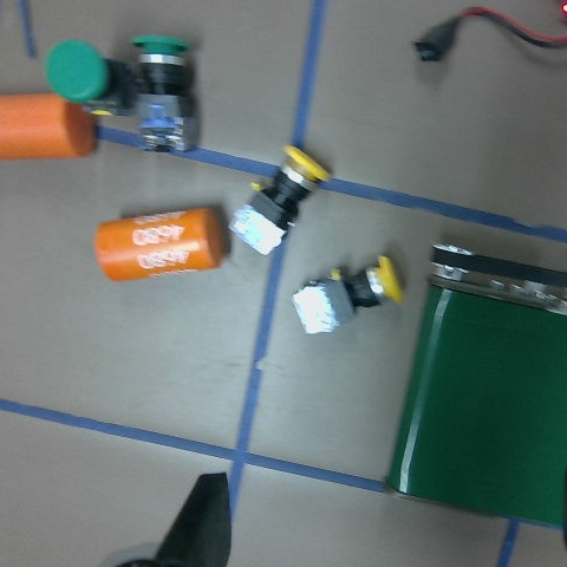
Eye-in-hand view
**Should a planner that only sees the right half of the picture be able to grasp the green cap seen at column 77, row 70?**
no

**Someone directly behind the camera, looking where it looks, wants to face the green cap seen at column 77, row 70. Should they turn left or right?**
left

